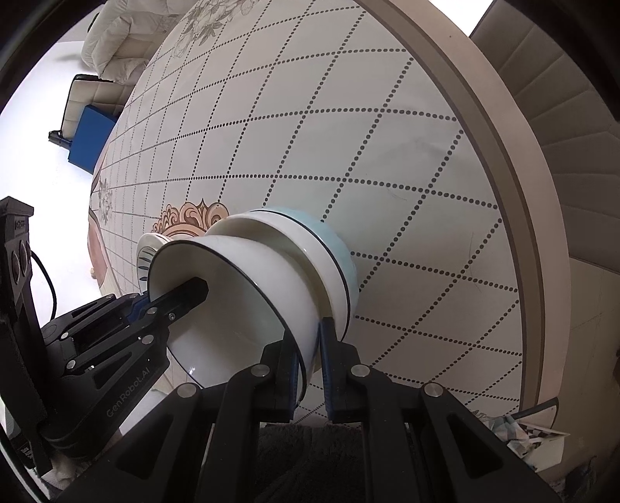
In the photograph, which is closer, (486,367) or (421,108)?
(421,108)

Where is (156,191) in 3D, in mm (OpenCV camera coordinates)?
(-226, -106, 292)

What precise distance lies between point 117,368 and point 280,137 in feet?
0.66

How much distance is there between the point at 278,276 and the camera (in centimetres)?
10.2

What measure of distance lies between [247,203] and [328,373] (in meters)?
0.18

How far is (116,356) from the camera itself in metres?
0.08

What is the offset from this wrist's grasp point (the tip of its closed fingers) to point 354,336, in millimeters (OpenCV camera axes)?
(41, 32, 79)

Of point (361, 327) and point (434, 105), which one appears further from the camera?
point (361, 327)

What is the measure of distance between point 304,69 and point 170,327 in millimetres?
226

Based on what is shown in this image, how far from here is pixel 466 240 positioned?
141 millimetres

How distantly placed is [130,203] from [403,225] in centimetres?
45.8

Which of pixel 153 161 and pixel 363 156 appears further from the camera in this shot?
pixel 153 161

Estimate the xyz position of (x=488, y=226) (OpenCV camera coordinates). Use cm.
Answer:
(12.6, -2.5, 13.0)

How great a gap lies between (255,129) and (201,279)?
14.1 cm

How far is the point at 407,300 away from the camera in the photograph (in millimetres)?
176

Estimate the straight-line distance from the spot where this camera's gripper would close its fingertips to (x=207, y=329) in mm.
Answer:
82

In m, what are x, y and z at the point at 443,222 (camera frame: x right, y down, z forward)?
(0.095, -0.028, 0.146)

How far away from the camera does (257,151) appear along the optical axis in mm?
197

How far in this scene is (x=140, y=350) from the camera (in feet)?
0.28

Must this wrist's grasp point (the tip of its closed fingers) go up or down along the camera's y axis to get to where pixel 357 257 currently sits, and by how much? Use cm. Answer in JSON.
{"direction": "up", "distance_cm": 4.0}

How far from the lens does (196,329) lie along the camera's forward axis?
6.07 inches

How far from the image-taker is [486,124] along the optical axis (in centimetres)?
10.8

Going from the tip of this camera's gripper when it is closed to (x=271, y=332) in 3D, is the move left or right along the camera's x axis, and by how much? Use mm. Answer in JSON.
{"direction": "left", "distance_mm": 27}

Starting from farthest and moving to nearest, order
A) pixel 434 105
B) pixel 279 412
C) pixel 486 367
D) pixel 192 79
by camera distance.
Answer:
pixel 192 79, pixel 486 367, pixel 434 105, pixel 279 412

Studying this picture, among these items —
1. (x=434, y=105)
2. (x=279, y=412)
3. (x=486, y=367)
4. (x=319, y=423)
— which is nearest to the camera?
(x=279, y=412)

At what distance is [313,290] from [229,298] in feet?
0.26

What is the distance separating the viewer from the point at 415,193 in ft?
0.49
